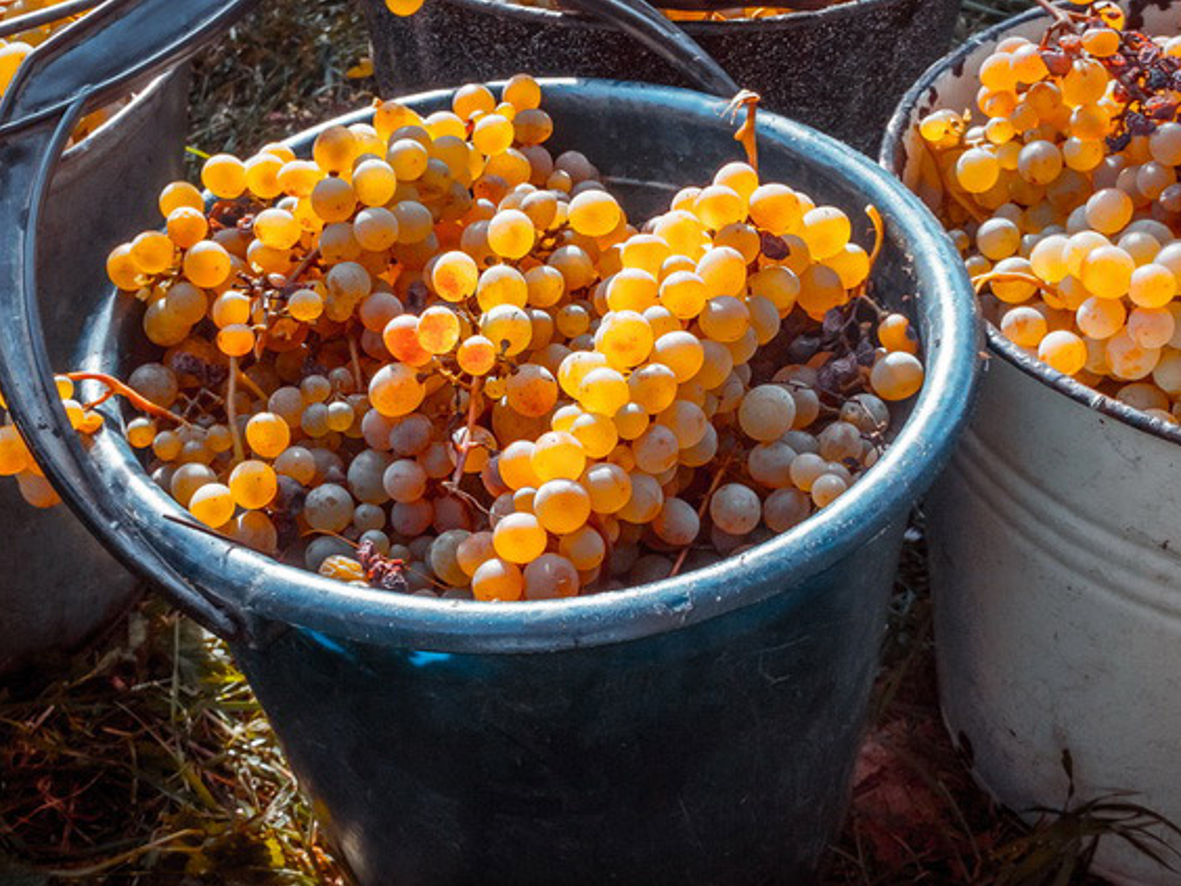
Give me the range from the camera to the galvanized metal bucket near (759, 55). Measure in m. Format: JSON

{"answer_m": 0.943}

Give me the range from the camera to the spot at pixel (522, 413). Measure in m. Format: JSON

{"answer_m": 0.738}

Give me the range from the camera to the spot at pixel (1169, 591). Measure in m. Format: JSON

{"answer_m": 0.810}

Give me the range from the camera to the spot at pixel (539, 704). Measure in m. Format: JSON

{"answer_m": 0.695}

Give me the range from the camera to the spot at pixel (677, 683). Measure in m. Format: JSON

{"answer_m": 0.702}

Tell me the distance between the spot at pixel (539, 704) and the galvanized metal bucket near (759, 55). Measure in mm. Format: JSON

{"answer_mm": 357}

